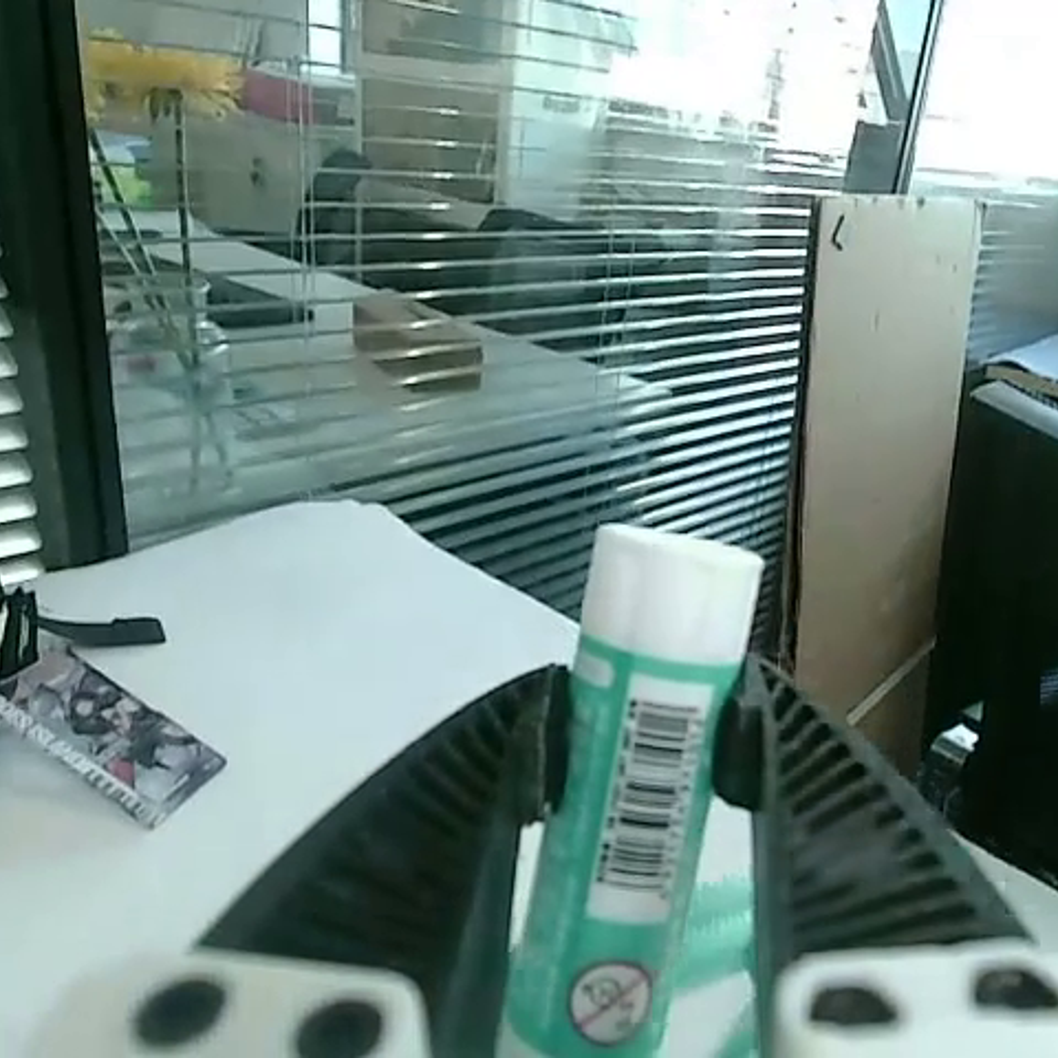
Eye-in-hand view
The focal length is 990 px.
**Question:** Out of the small printed card at (93, 739) and the glue stick at (635, 827), which is closer in?
**Answer:** the glue stick

**Question:** What's the straight distance from the glue stick at (635, 827) over to the small printed card at (93, 739)? Round it. Spell it out.
**Answer:** forty-one centimetres

**Question:** What's the biggest dimension of the small printed card at (93, 739)? Round it. Spell it out.
**Answer:** ten centimetres

